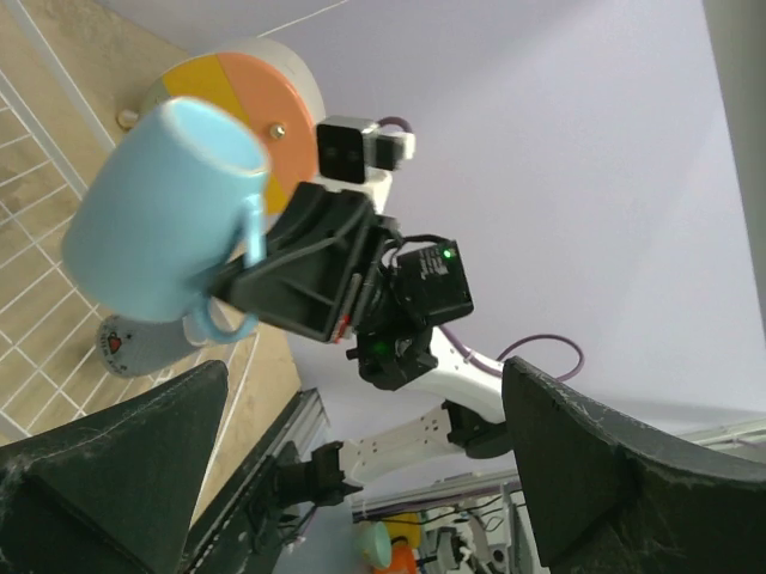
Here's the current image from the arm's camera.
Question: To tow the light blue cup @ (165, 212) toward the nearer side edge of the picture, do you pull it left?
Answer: Yes.

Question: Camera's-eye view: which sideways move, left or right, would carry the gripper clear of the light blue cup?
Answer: Right.

